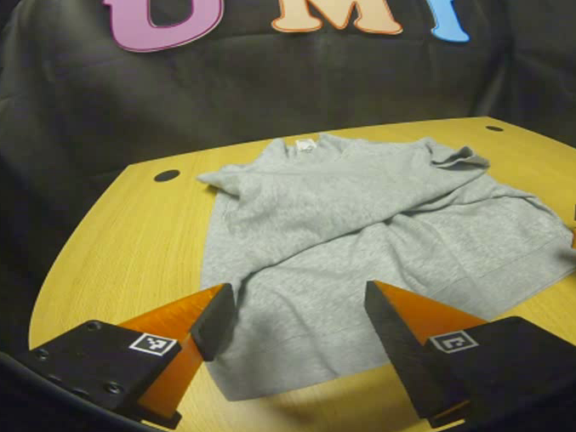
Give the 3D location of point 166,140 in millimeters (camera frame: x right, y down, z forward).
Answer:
(-332, -223, 656)

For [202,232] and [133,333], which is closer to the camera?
[133,333]

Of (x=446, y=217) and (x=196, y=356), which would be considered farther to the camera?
(x=446, y=217)

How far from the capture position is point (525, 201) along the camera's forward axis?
286 millimetres

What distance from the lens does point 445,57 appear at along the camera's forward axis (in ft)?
1.804

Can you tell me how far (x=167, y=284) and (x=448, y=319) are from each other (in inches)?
10.55

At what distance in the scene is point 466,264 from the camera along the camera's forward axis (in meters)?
0.221

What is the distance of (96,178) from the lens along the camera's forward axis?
2.066ft

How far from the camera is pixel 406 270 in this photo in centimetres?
23.6

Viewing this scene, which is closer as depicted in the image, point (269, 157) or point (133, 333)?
point (133, 333)

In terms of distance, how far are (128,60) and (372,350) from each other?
0.779 metres

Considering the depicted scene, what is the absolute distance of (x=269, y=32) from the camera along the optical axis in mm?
521

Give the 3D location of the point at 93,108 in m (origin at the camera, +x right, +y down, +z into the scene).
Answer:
(-0.512, -0.296, 0.516)

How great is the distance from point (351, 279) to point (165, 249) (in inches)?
9.17

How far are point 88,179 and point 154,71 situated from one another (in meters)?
0.386

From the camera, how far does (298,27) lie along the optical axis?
509 mm

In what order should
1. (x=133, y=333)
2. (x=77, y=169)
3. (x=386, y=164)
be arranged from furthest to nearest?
(x=77, y=169) → (x=386, y=164) → (x=133, y=333)

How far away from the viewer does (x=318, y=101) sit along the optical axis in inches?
25.30

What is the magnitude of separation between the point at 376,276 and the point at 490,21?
972mm

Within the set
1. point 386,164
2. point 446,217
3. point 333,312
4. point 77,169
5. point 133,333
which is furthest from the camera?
point 77,169

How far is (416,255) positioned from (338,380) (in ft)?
0.507

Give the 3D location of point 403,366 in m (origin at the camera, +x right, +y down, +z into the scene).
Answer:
(0.043, 0.067, 0.083)

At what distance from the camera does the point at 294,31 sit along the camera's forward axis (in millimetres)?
518
